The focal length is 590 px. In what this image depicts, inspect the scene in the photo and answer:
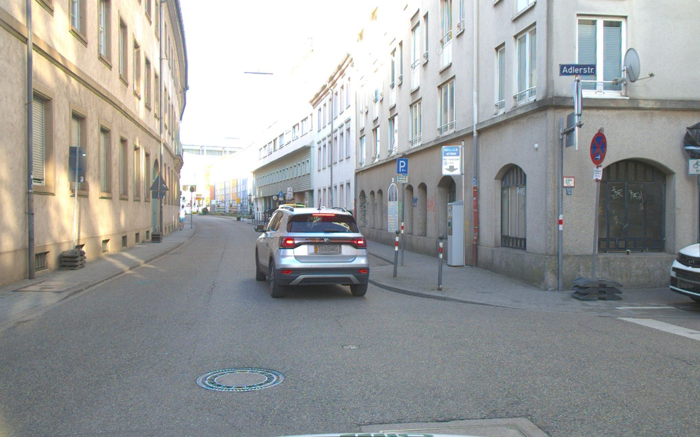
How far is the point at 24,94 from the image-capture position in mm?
12582

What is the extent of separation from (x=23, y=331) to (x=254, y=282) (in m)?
5.14

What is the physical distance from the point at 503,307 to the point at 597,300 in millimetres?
2053

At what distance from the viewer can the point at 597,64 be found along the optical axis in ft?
33.9

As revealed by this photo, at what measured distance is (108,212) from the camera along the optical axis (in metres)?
19.6

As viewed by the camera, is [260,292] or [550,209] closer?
[260,292]

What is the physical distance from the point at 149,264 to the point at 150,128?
1248cm

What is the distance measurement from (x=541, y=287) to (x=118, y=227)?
15369 millimetres

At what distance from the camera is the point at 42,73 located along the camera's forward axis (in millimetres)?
13671

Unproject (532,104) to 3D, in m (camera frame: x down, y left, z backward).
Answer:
(-2.19, -3.69, -12.27)

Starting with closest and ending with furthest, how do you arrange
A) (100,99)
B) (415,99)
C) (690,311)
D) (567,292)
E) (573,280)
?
(690,311) < (567,292) < (573,280) < (100,99) < (415,99)

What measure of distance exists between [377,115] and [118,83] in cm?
1140

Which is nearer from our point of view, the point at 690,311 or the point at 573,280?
the point at 690,311

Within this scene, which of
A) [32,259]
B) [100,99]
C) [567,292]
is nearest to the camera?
[567,292]

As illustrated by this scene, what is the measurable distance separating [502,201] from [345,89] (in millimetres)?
23288

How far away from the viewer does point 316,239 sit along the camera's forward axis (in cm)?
992

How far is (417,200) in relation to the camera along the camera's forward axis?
21213mm

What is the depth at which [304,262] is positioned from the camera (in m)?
9.83

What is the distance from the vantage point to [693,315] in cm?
901

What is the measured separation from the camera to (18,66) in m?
12.3

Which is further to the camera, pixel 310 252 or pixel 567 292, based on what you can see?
pixel 567 292

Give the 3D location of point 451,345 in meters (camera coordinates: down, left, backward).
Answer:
(1.37, -1.06, -6.51)

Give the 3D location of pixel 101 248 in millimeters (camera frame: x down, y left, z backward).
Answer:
(1014, 8034, -18601)
